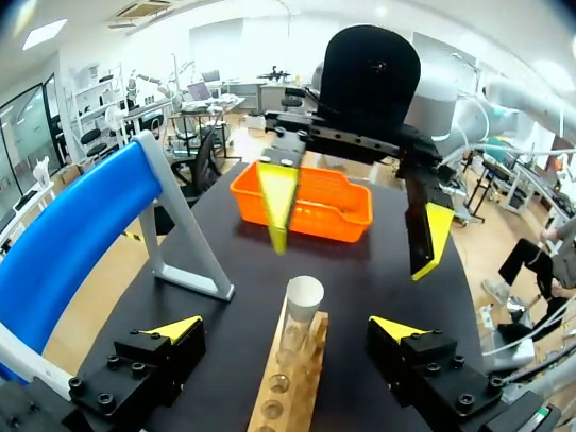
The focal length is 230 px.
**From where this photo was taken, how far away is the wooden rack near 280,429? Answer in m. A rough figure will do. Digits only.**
0.14

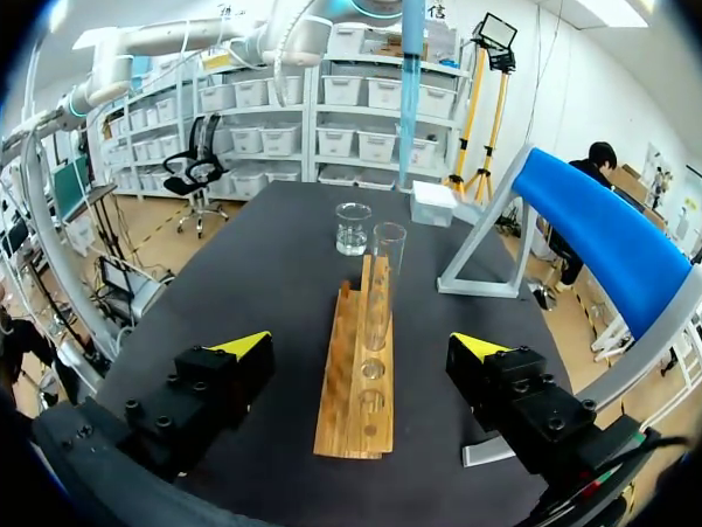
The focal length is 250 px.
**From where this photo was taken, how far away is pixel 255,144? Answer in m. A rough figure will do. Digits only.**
1.78

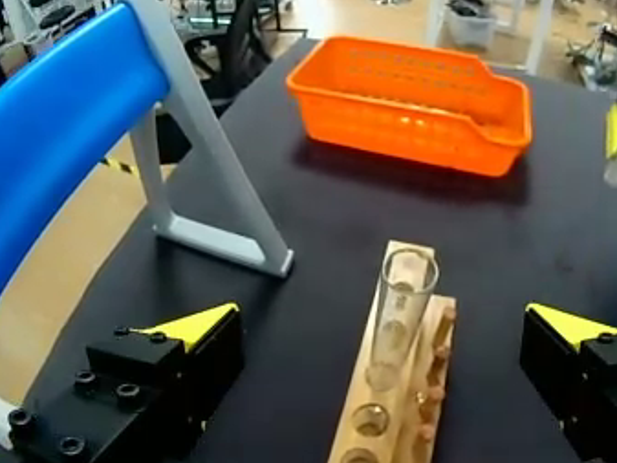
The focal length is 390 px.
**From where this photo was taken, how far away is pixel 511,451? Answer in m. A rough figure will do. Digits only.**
0.25

